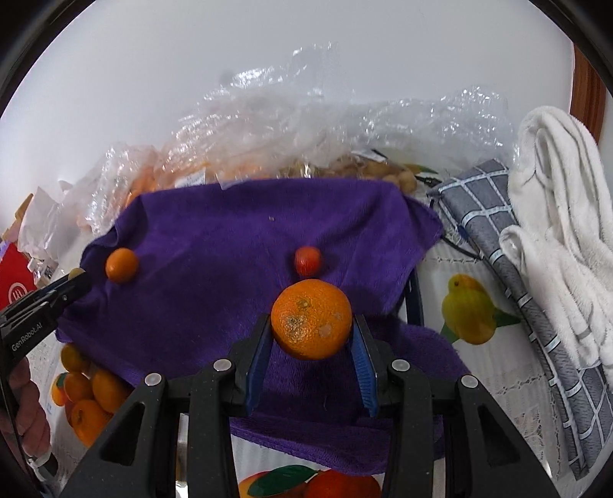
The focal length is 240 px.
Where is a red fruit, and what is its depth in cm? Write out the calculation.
Pixel: (307, 261)
Edges: (294, 264), (322, 259)
Apparent size = √((322 − 294)² + (264 − 259)²) = 28 px
Actual size ≈ 2.1 cm
Distance = focal length × actual size / apparent size = 240 × 2.1 / 28 = 18.0 cm
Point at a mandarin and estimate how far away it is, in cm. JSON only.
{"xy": [122, 264], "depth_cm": 17.9}
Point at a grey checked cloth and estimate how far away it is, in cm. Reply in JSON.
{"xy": [494, 230], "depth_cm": 15.7}
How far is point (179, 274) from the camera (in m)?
0.192
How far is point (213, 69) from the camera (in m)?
0.222
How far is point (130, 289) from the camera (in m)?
0.184
